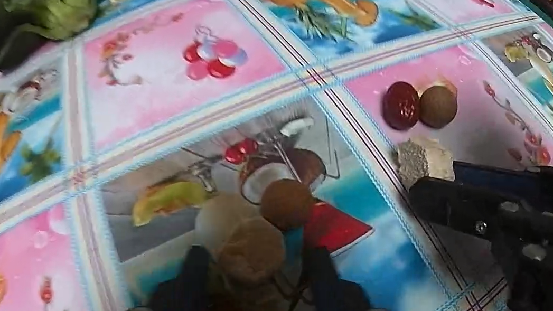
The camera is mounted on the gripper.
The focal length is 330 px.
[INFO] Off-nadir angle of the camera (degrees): 34
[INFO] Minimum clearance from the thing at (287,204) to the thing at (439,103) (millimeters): 80
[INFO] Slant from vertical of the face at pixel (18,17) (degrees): 38
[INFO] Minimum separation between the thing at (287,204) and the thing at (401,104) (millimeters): 64
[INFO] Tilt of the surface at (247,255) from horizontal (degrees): 6
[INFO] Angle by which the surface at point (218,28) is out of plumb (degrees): 90
